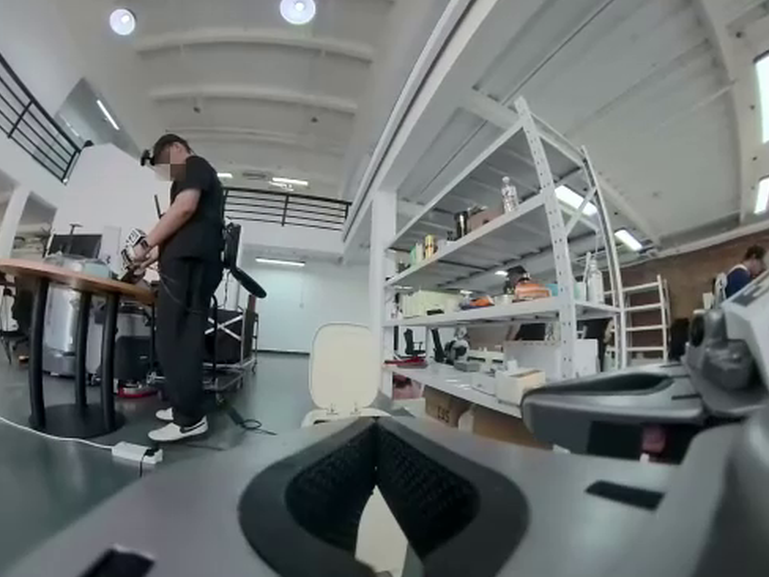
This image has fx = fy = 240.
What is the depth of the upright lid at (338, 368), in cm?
63.9
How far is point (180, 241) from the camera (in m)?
1.017
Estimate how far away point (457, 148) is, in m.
2.163
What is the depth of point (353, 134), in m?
5.019
